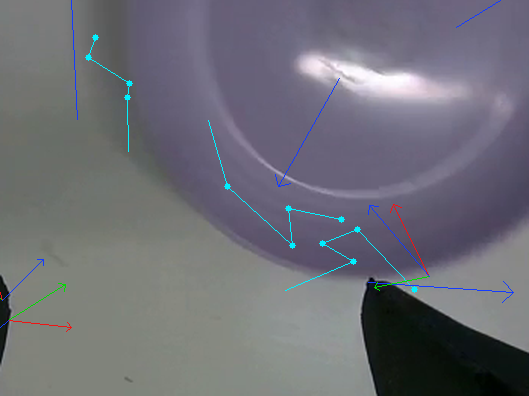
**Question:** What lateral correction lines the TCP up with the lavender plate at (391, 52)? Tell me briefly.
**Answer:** Roughly 0.077 metres right.

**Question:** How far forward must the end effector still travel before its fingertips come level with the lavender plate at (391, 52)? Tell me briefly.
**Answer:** Estimated 0.116 metres.

